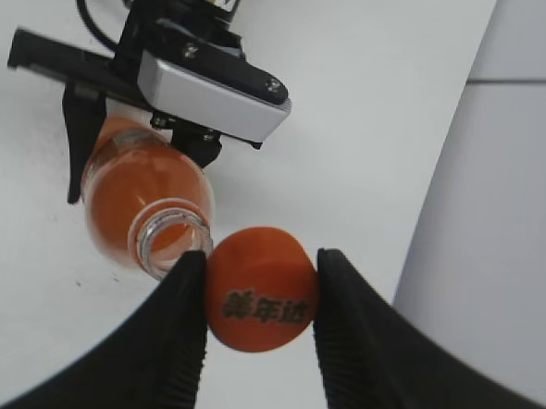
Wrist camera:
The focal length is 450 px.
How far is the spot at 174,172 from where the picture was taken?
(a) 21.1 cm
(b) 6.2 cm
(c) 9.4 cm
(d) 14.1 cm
a
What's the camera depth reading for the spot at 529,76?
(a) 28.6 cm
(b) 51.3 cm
b
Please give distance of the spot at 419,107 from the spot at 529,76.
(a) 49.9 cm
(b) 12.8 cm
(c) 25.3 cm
b
